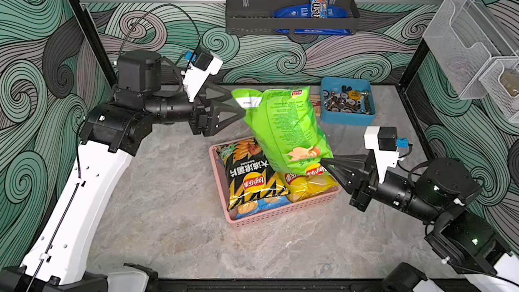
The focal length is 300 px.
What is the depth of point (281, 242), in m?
0.844
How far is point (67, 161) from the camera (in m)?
0.959
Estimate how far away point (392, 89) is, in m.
1.231
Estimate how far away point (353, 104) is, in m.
1.165
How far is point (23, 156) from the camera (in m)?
0.757
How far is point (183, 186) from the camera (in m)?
0.950
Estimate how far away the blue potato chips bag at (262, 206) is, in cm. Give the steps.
Edge pixels: (235, 215), (289, 197)
Physical size: about 16.1 cm
Apparent size = sqrt((289 - 235)^2 + (215 - 197)^2) = 57 px
Distance from the camera = focal length * physical size / apparent size = 300 * 16.1 / 57 = 84.7 cm
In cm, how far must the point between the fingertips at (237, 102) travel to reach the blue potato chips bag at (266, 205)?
38.8
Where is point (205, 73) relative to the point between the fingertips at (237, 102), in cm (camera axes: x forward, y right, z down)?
-8.1, -5.4, -5.0
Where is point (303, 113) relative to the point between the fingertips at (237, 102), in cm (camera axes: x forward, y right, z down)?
-10.0, 11.4, 2.0
